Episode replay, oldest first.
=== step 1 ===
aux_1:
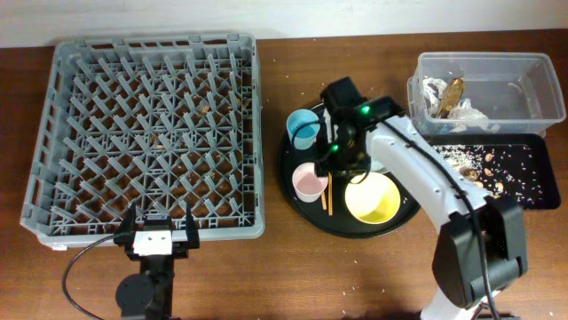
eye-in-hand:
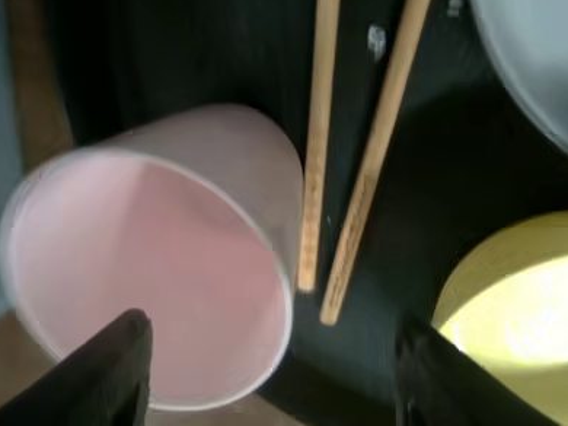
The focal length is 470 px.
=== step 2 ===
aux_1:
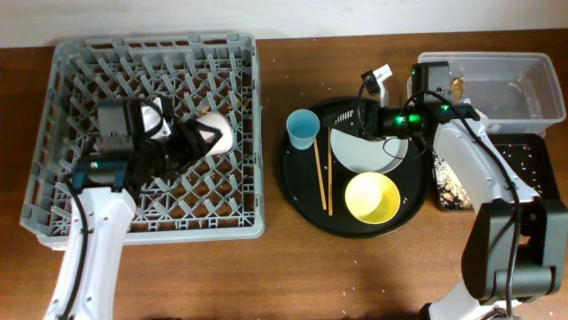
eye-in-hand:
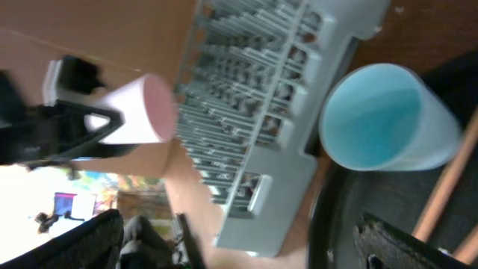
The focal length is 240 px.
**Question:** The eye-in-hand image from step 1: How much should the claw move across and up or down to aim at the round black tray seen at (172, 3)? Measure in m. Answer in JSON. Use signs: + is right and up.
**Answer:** {"right_m": -0.04, "up_m": 0.05}

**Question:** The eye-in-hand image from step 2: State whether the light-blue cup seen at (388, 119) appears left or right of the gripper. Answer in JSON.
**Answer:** {"value": "right"}

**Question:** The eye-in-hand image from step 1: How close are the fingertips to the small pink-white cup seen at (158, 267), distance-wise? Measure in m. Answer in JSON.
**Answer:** {"value_m": 0.07}

